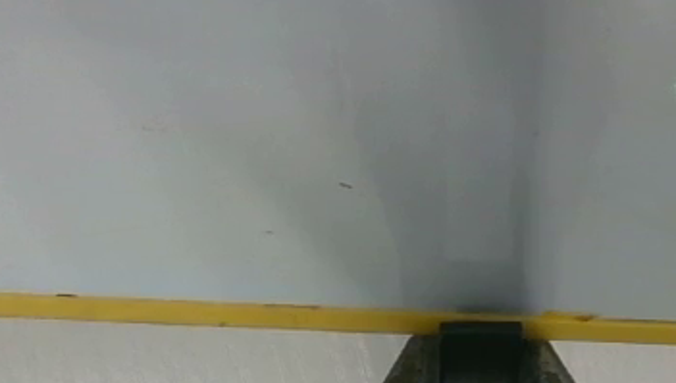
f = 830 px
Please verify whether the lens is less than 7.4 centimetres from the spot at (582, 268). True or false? False
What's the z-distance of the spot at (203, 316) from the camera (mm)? 139 millimetres
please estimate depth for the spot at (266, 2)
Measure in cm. 9.4 centimetres
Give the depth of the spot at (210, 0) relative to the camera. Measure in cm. 9.5 centimetres
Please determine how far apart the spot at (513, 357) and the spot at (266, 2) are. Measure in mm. 70 millimetres
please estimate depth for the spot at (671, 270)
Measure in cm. 12.1 centimetres
